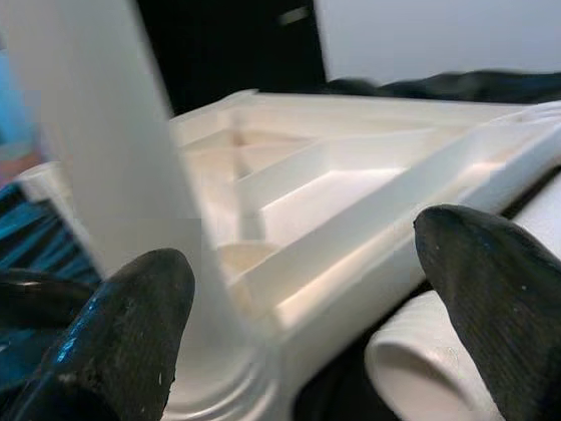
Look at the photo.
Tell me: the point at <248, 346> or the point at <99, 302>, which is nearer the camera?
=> the point at <99, 302>
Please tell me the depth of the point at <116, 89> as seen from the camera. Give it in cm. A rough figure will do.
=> 9cm
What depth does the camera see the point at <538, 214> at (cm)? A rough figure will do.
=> 20cm
